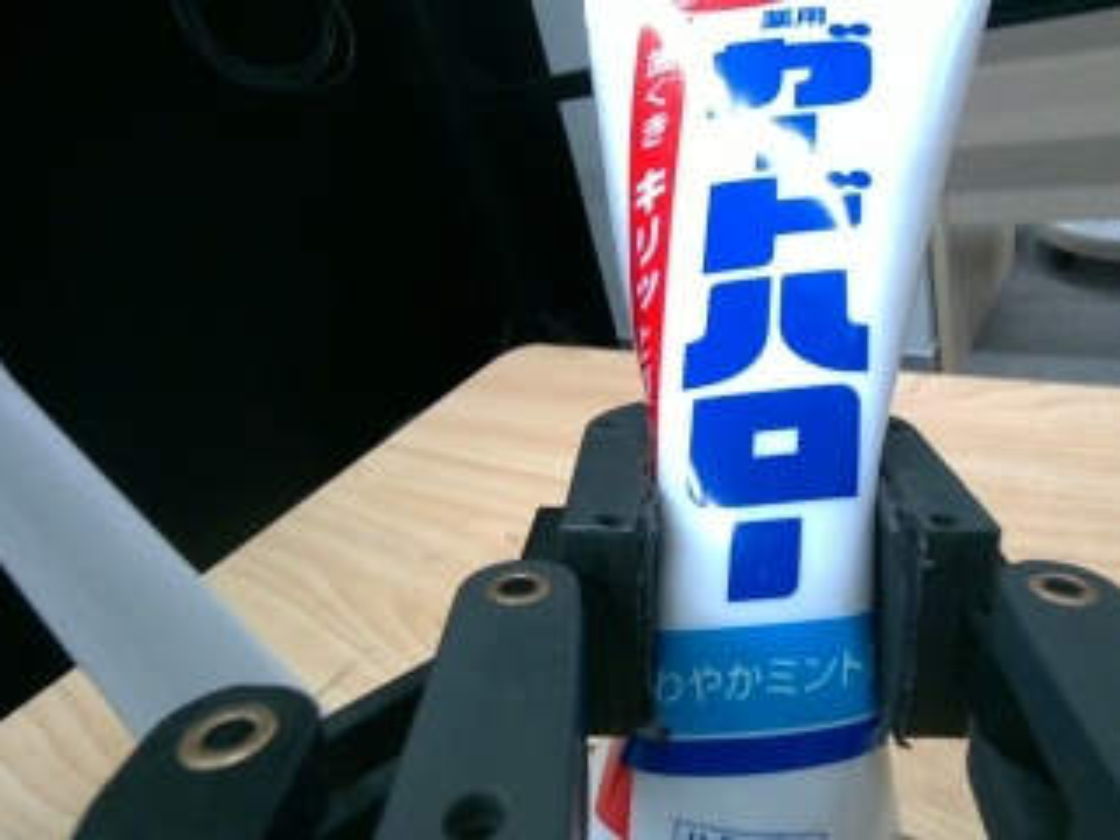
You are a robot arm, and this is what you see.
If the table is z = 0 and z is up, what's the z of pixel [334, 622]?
~0.000 m
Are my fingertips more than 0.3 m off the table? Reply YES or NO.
NO
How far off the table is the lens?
~0.215 m
